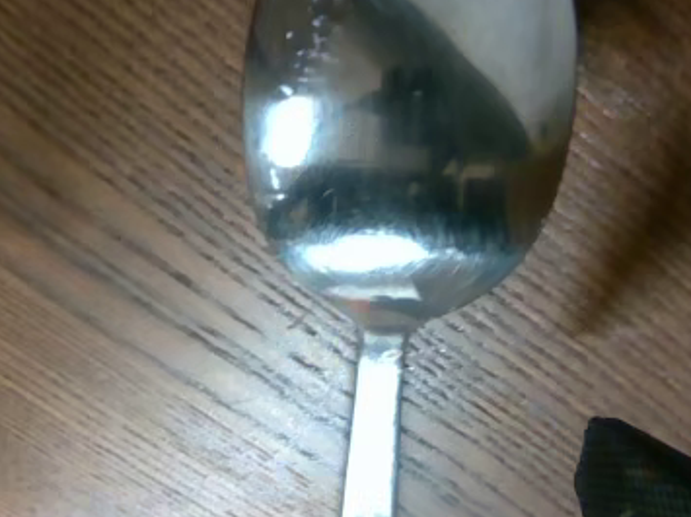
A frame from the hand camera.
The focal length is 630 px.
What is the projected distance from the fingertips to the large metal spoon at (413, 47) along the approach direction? 0.3 inches
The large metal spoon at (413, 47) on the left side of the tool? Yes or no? no
